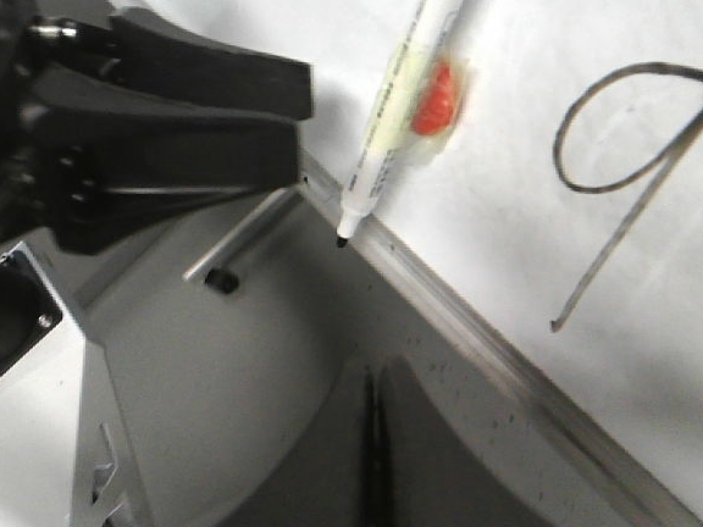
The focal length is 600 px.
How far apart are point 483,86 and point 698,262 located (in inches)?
3.61

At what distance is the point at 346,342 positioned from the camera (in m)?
1.278

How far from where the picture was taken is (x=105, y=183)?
186 mm

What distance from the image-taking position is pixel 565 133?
0.193 meters

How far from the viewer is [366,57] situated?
0.816ft

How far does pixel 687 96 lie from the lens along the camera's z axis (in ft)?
0.536

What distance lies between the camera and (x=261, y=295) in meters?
1.398

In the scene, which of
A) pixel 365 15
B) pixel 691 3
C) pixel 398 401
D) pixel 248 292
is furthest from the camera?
pixel 248 292

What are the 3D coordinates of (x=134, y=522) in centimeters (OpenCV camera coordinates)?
(-18.1, 21.6, 52.0)

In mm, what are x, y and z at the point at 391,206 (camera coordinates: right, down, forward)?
(18, -25, 265)

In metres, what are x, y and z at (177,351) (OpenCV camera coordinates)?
(-0.411, 0.209, 1.447)

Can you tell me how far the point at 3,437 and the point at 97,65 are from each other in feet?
1.084

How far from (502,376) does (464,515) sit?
179 millimetres

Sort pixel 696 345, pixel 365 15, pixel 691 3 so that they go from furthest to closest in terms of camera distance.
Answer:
pixel 365 15
pixel 696 345
pixel 691 3

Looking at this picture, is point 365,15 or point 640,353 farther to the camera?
point 365,15

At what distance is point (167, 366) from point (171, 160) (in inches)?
53.08

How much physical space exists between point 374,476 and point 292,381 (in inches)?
48.85

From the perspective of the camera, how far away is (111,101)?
17.0 centimetres

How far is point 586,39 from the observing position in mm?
179

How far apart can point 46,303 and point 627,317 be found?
0.406 m

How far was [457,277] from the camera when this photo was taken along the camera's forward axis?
0.812ft

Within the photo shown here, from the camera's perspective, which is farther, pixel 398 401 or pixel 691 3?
pixel 691 3

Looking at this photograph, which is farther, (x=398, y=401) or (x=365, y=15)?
(x=365, y=15)
